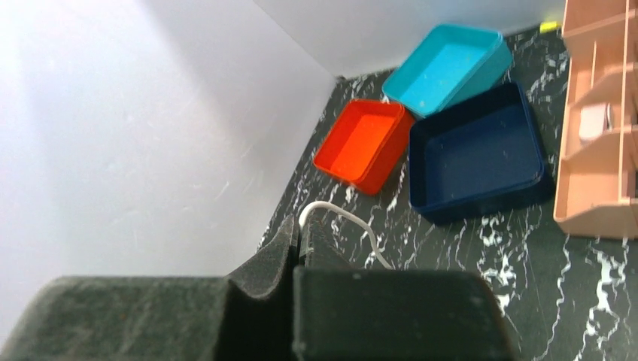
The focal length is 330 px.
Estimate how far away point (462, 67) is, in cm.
64.9
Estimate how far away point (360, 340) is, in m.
0.03
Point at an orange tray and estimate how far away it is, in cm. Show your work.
Pixel: (364, 144)
Endpoints: (343, 180), (389, 103)
Size in pixels = √((389 - 343)² + (180 - 103)²) = 90 px
Physical size ≈ 19.6 cm
Depth = focal length × physical size / size in pixels = 330 × 19.6 / 90 = 71.9 cm
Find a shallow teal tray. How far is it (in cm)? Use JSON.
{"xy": [459, 60], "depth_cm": 66.2}
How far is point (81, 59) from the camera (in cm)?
65.1
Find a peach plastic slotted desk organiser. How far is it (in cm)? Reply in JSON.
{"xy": [581, 188], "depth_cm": 39.9}
